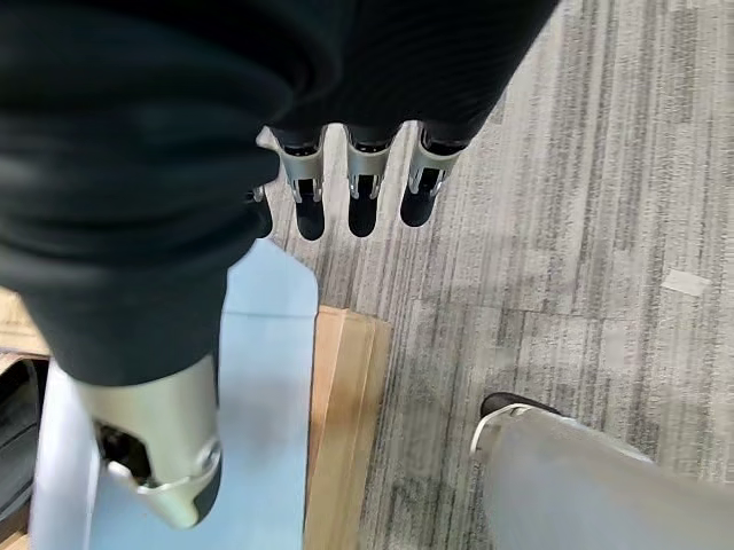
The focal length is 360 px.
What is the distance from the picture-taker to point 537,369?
0.51 meters

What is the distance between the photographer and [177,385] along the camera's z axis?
0.07 meters

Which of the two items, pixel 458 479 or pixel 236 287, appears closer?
pixel 236 287

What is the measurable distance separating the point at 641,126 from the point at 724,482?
46.4 centimetres

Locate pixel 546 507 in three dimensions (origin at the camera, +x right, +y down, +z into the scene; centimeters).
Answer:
(9.7, 10.5, 17.8)

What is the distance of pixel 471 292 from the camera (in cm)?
57.0

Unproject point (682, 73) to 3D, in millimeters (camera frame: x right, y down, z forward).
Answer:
(459, -300, 488)

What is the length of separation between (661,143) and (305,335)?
1.779 feet

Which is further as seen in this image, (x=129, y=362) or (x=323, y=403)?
(x=323, y=403)

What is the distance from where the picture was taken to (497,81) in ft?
0.25

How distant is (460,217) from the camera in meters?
0.60

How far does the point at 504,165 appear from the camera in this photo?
1.909ft

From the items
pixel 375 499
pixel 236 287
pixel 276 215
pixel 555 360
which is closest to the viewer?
pixel 236 287

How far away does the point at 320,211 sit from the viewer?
177 mm

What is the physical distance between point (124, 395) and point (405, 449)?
1.901 ft

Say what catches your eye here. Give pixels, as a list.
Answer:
- cardboard box (345,423)

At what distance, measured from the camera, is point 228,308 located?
32.3cm

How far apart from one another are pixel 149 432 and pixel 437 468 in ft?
1.85
